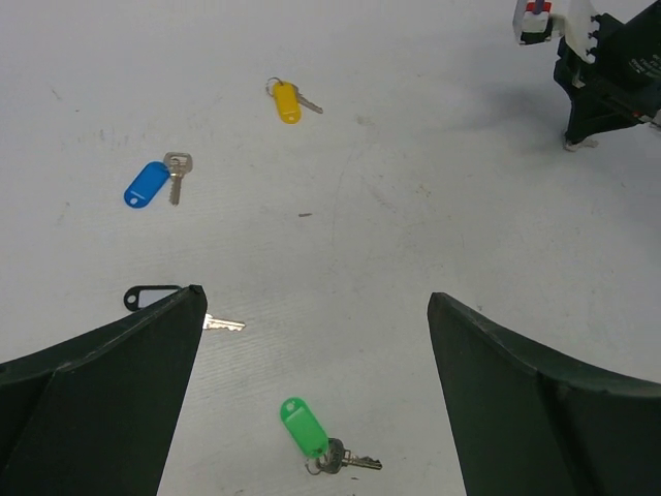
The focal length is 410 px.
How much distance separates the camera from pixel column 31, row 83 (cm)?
37.1 cm or so.
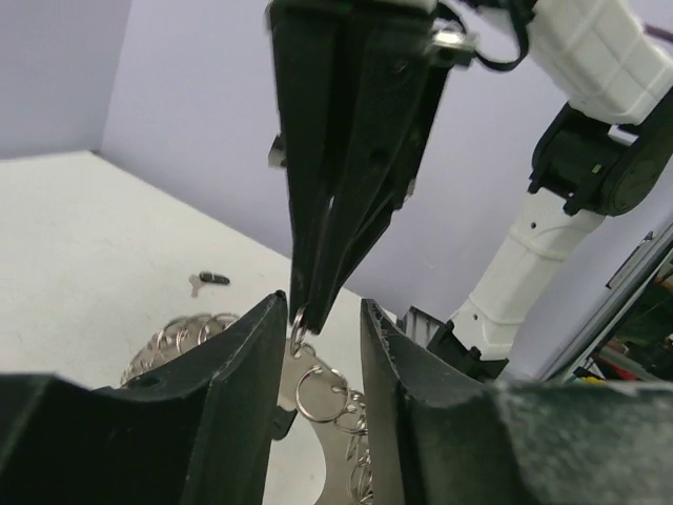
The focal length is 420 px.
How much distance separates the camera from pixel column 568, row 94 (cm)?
35.1 cm or so.
